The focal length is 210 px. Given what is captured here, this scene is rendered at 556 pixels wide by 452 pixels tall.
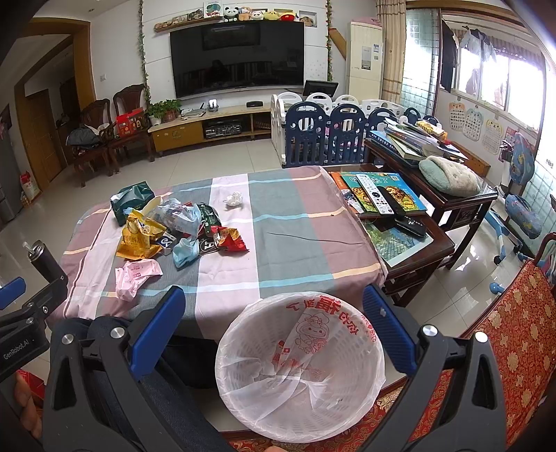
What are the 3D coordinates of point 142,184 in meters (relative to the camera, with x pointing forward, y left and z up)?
(0.625, 0.457, 0.143)

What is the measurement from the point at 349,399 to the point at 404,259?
0.35 m

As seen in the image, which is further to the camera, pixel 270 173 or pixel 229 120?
pixel 229 120

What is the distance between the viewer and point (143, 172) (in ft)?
6.61

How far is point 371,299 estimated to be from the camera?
0.10 meters

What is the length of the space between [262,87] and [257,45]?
604mm

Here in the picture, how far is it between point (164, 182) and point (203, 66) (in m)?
1.56

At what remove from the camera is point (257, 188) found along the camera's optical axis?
0.70m

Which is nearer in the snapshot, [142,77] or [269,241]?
[269,241]

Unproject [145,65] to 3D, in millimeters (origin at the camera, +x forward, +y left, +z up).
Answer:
(1753, 1644, 2031)

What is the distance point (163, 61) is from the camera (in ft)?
5.90

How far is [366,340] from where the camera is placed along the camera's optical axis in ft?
1.07

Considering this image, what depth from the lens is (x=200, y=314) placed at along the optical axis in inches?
14.69

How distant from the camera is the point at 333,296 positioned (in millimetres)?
385

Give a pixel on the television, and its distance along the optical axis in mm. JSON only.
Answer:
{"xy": [240, 56], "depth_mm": 1995}

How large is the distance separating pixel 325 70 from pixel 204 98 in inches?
66.30

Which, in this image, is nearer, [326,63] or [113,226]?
[113,226]

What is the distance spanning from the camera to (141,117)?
1.97 metres

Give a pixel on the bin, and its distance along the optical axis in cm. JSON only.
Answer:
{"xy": [301, 369], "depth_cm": 44.8}
